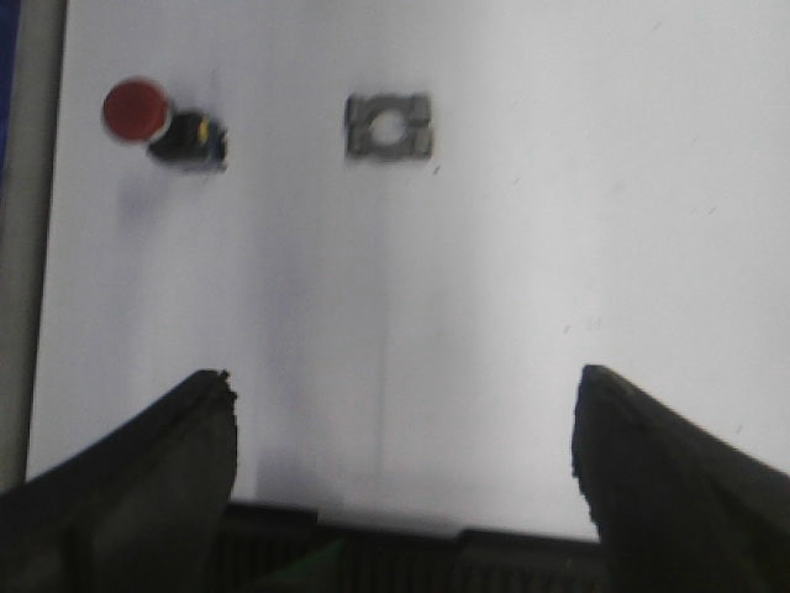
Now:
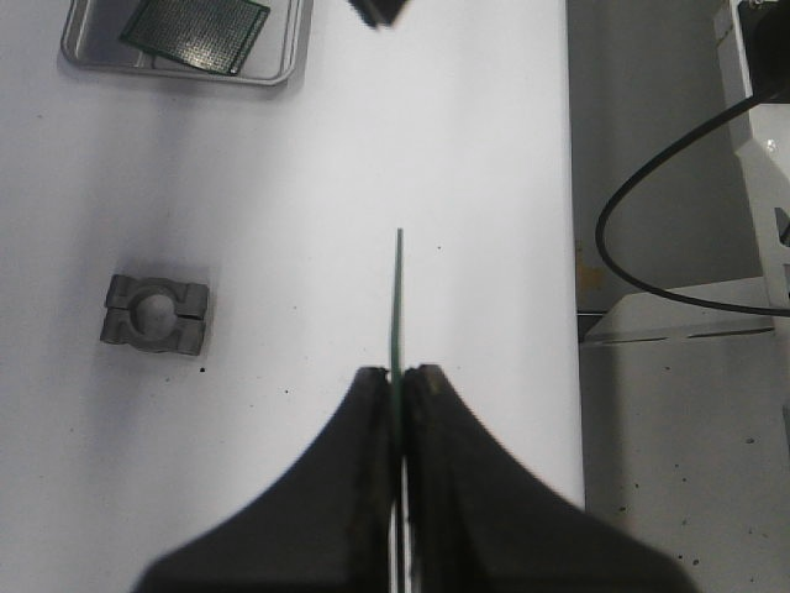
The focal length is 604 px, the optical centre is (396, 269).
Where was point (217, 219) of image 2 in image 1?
[431, 32]
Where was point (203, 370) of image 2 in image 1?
[438, 169]
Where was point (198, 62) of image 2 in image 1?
out of view
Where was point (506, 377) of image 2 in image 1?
[748, 141]
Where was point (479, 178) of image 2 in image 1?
out of view
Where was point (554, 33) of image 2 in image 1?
out of view
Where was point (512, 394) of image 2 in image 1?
[757, 157]
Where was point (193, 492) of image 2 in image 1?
[443, 273]
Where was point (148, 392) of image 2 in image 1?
[393, 194]
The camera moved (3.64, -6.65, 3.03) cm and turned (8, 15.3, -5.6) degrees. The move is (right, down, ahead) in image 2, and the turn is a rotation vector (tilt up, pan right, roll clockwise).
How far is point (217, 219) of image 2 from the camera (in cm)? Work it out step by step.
In image 1: (431, 32)
Lens distortion: small
Corrected for the turn = (431, 32) rotated by (-8, -15.3, 5.6) degrees = (288, 119)
Disparity in y = 119 - 219 = -100 px
Pixels from centre = 119 - 269 = -150 px
Depth = (focal length * move down - pixels from centre * move ahead) / disparity = (604 * (-6.65) - (-150) * 3.03) / (-100) = (-4016.6 - (-454.5)) / (-100) = -3562.1 / (-100) = 35.6 cm
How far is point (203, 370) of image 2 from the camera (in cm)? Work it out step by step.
In image 1: (438, 169)
Lens distortion: small
Corrected for the turn = (438, 169) rotated by (-8, -15.3, 5.6) degrees = (281, 250)
Disparity in y = 250 - 370 = -120 px
Pixels from centre = 250 - 269 = -19 px
Depth = (focal length * move down - pixels from centre * move ahead) / disparity = (604 * (-6.65) - (-19) * 3.03) / (-120) = (-4016.6 - (-57.57)) / (-120) = -3959.03 / (-120) = 33.0 cm
